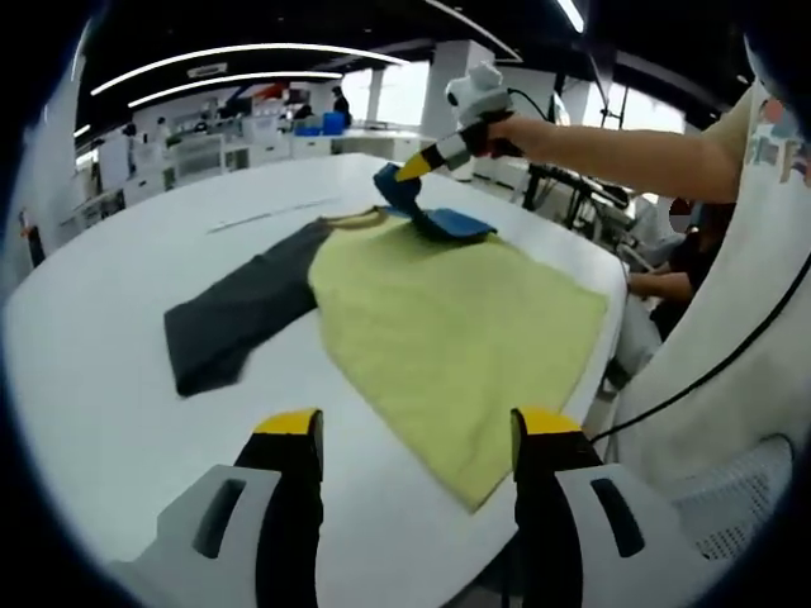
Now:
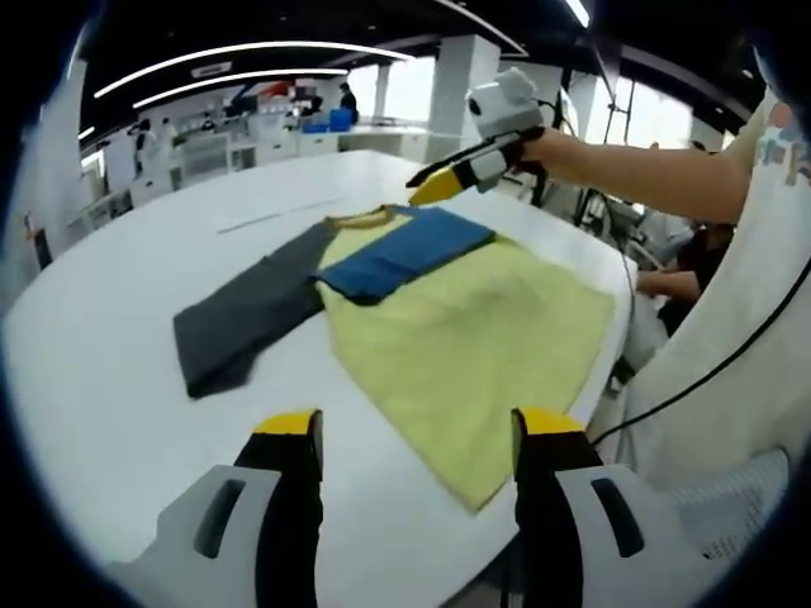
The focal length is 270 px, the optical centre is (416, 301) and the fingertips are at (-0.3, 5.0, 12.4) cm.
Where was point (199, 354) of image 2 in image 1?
[189, 350]
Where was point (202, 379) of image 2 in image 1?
[191, 375]
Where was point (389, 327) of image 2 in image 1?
[382, 325]
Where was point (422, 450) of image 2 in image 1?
[418, 449]
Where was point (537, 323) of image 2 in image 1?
[530, 323]
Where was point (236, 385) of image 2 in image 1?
[227, 383]
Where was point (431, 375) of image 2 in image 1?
[424, 373]
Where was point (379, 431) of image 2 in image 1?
[374, 429]
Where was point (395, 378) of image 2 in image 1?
[389, 376]
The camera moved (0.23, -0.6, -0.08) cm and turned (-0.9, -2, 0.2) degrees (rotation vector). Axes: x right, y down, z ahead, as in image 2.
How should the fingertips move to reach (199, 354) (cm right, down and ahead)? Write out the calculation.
Match in image 1: (189, 350)
Lens distortion: too large to triangulate
Estimated depth ≈ 19.8 cm
Right of the camera ≈ -21.4 cm
Down from the camera ≈ 5.2 cm
Offset = (right, down, depth) - fingertips = (-21.4, 5.2, 19.8) - (-0.3, 5.0, 12.4) = (-21.1, 0.2, 7.4) cm
Between the fingers? no
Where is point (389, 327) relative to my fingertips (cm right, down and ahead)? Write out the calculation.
Match in image 1: (382, 325)
Lens distortion: small
Corrected for the turn = (382, 325) rotated by (0.9, 2, -0.2) degrees = (392, 321)
Parallax in y = 321 - 327 = -6 px, too small to triangulate
Estimated depth ≈ 26.0 cm
Right of the camera = (x - centre x) × depth / focal length = (389 - 416) × 26.0 / 270 = -2.6 cm
Down from the camera = (y - centre y) × depth / focal length = (327 - 301) × 26.0 / 270 = 2.5 cm
Offset = (right, down, depth) - fingertips = (-2.6, 2.5, 26.0) - (-0.3, 5.0, 12.4) = (-2.3, -2.5, 13.6) cm
Between the fingers? no
